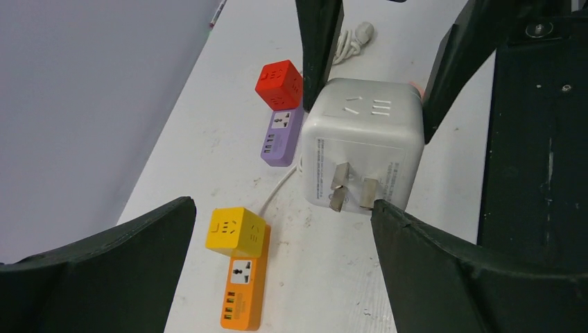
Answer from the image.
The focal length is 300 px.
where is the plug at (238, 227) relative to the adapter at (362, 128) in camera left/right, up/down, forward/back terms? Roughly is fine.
left 105 millimeters, then down 96 millimeters, then forward 274 millimeters

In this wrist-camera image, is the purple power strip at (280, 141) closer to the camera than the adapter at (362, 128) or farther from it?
farther

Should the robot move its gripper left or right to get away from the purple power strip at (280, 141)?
right

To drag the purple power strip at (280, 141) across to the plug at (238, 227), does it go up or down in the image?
down

